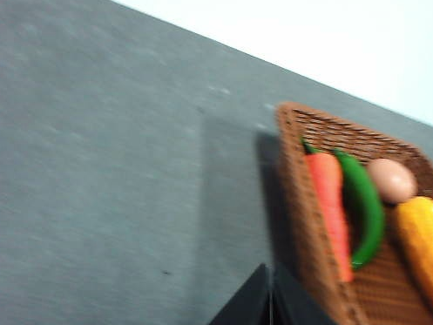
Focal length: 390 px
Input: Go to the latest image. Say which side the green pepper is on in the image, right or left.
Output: right
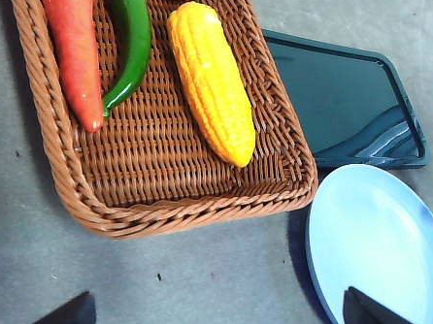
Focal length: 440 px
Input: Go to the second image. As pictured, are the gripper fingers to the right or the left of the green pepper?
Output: right
